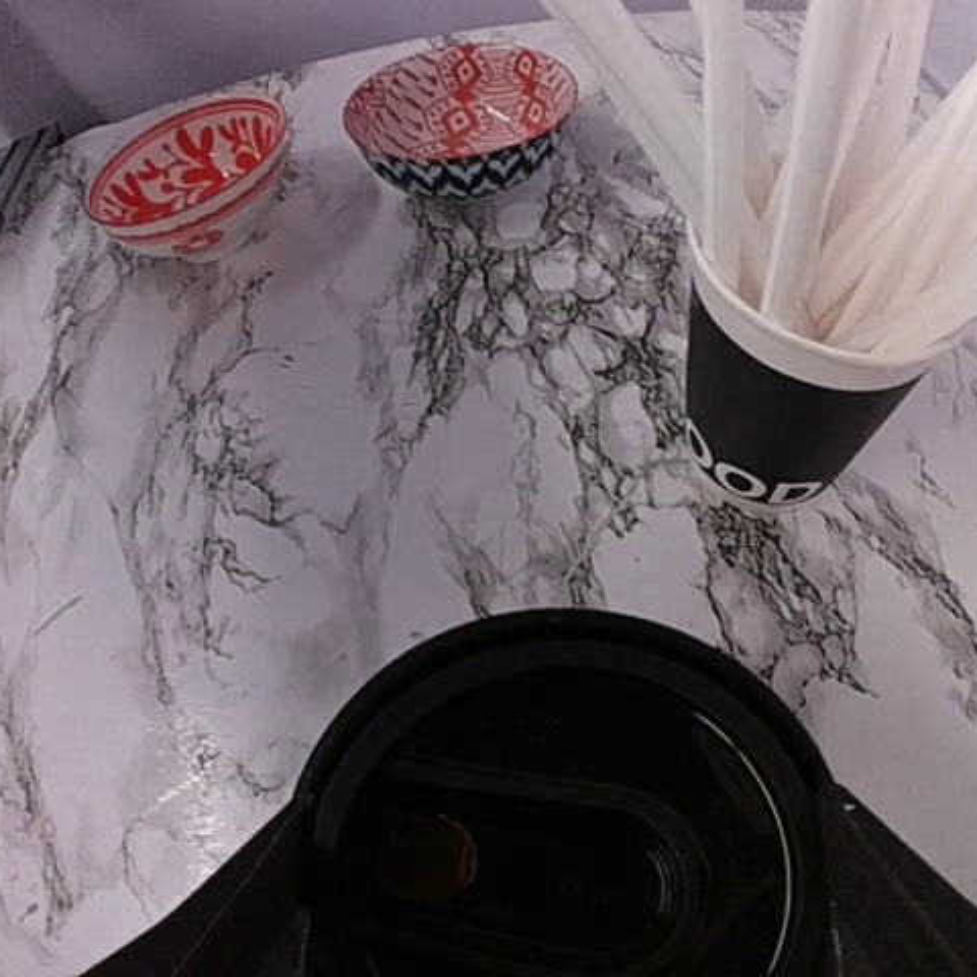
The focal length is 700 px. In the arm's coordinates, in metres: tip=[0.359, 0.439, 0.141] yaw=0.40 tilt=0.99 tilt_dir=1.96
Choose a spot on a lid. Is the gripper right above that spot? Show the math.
Lid: at (570, 792)
Going straight down, the gripper lands at: (569, 839)
Offset right in the image ≈ 0.000 m
Offset up in the image ≈ 0.006 m
Image right, in the arm's axes = (cos(yaw), sin(yaw)) = (cos(0.40), sin(0.40)) = (0.921, 0.389)
Image up, in the arm's axes = (-sin(yaw), cos(yaw)) = (-0.389, 0.921)
Move = offset right · image right + offset up · image up = 0.000 · (0.921, 0.389) + 0.006 · (-0.389, 0.921) = (-0.002, 0.006) m
Goal = tip + move = (0.359, 0.439) + (-0.002, 0.006) = (0.357, 0.445) m
Length of the move = √((-0.002)² + 0.006²) = 0.006 m
Lined up (within 0.02 m)? 0.006 < 0.02, so yes
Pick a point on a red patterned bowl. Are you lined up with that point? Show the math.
Red patterned bowl: at (163, 192)
Going straight down, the gripper lands at: (569, 839)
Offset right in the image ≈ -0.224 m
Offset up in the image ≈ 0.311 m
Image right, in the arm's axes = (cos(yaw), sin(yaw)) = (cos(0.40), sin(0.40)) = (0.921, 0.389)
Image up, in the arm's axes = (-sin(yaw), cos(yaw)) = (-0.389, 0.921)
Move = offset right · image right + offset up · image up = -0.224 · (0.921, 0.389) + 0.311 · (-0.389, 0.921) = (-0.327, 0.199) m
Goal = tip + move = (0.359, 0.439) + (-0.327, 0.199) = (0.032, 0.638) m
Length of the move = √((-0.327)² + 0.199²) = 0.383 m
Lined up (within 0.02 m)? 0.383 ≥ 0.02, so no
